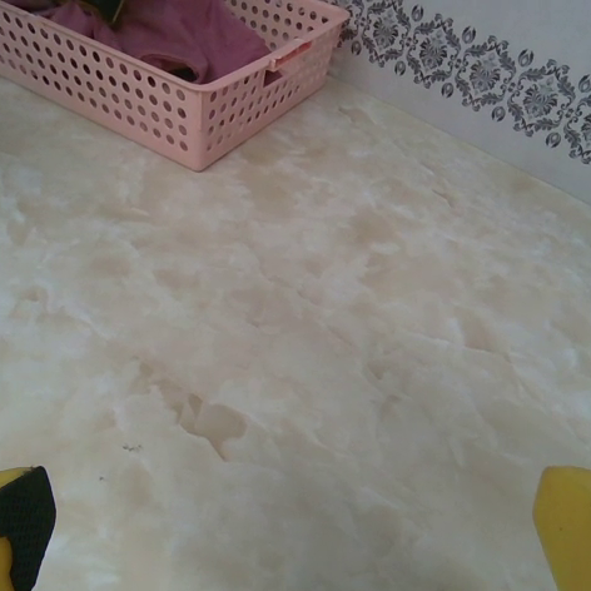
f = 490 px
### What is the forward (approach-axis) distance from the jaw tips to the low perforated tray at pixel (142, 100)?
about 0.37 m

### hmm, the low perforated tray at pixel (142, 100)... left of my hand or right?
left

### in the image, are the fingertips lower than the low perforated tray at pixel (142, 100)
yes

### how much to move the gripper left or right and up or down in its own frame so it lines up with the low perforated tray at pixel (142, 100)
left 0.12 m, then up 0.05 m

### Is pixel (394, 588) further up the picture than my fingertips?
no

